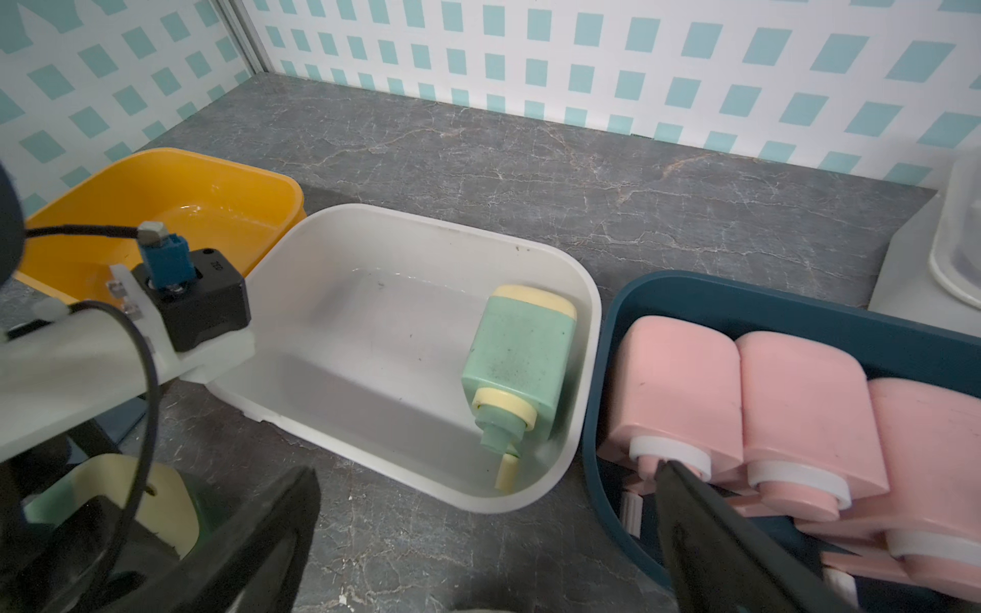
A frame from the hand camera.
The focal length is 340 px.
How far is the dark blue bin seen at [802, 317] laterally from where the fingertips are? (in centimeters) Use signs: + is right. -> +20
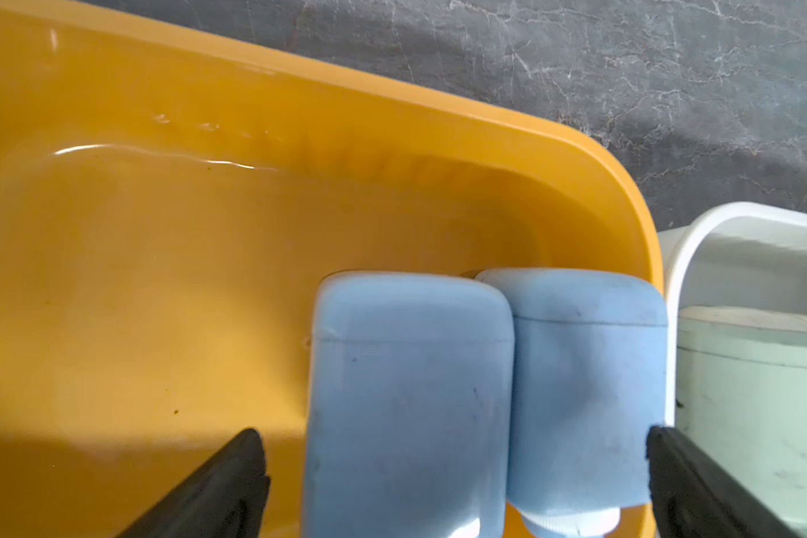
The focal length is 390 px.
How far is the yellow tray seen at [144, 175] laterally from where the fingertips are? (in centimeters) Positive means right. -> -11
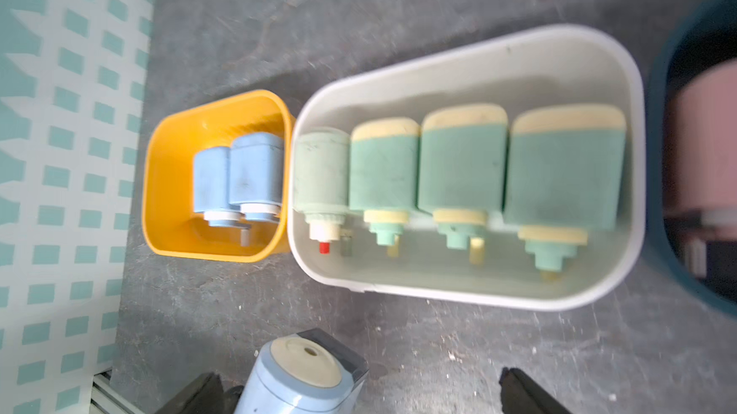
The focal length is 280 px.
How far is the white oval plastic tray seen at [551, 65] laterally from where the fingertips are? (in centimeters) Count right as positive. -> +13
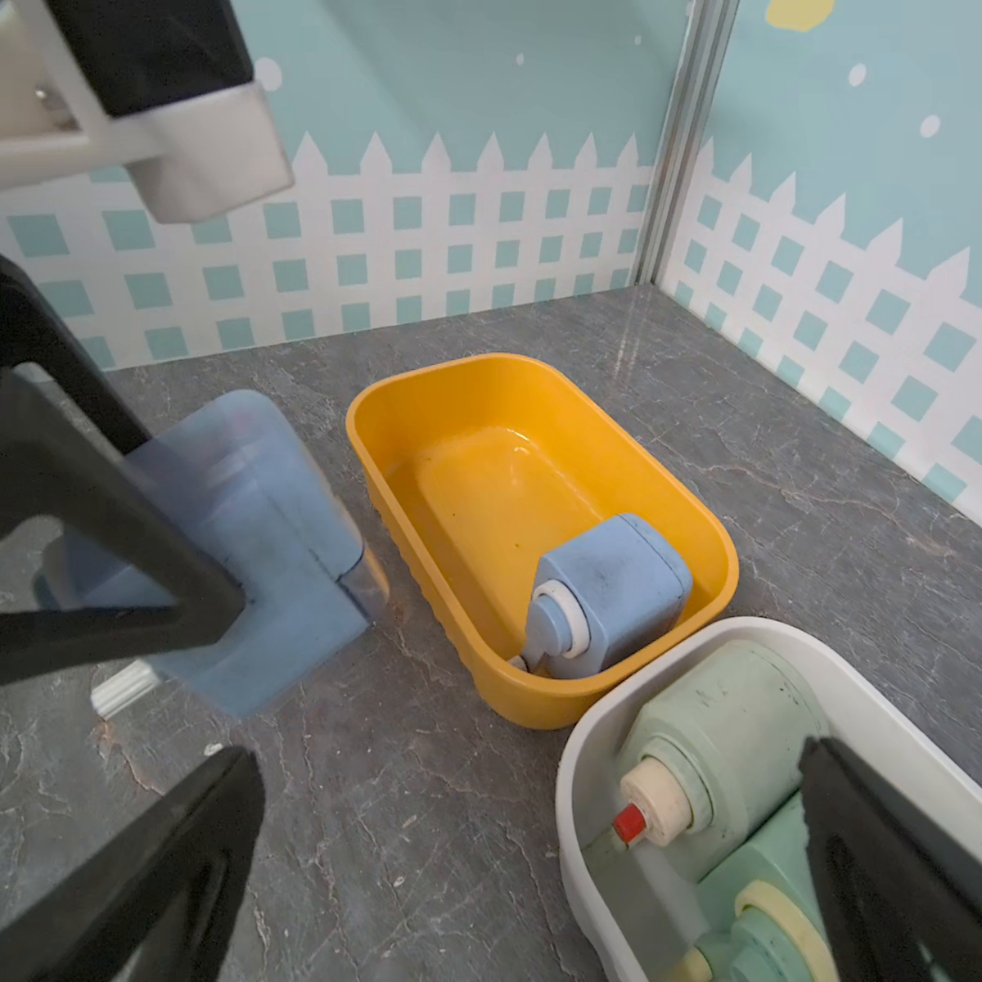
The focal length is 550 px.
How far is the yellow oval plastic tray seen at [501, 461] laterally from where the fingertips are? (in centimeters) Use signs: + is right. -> -2
